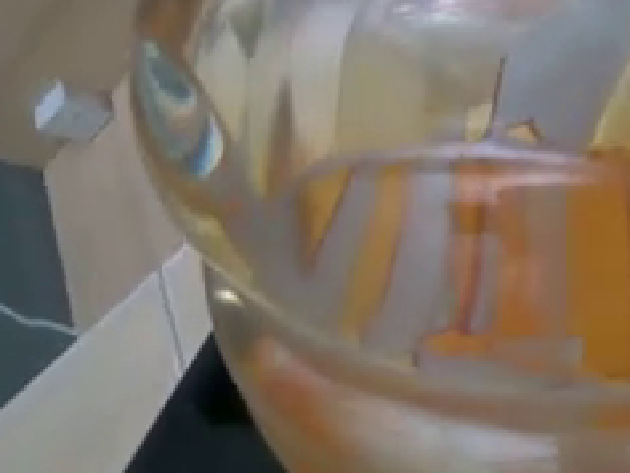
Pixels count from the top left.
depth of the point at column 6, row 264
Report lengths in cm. 144.2 centimeters from the camera.
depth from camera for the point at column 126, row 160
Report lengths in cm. Maybe 154.5 centimeters.
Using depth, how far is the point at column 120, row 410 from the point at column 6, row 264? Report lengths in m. About 1.016 meters, straight-line.
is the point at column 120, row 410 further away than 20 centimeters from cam Yep
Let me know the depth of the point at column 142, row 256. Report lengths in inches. Close to 58.3 inches.
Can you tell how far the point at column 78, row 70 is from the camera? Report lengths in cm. Roughly 143.7 centimeters from the viewpoint.
